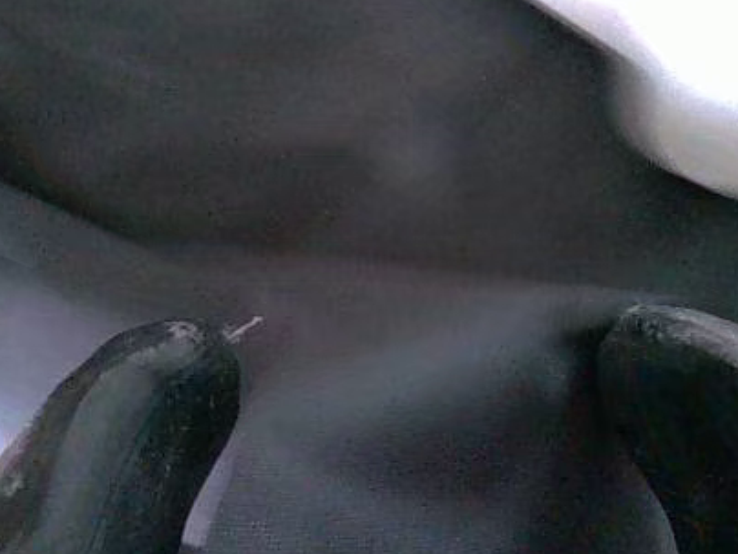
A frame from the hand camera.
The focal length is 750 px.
Checking pixel (x=731, y=426) against pixel (x=528, y=308), the farther from the camera turns out to be pixel (x=528, y=308).
Checking pixel (x=576, y=425) against pixel (x=21, y=487), the farther from the camera turns out to be pixel (x=576, y=425).
Checking pixel (x=366, y=423) against pixel (x=126, y=476), the farther from the camera turns out to be pixel (x=366, y=423).
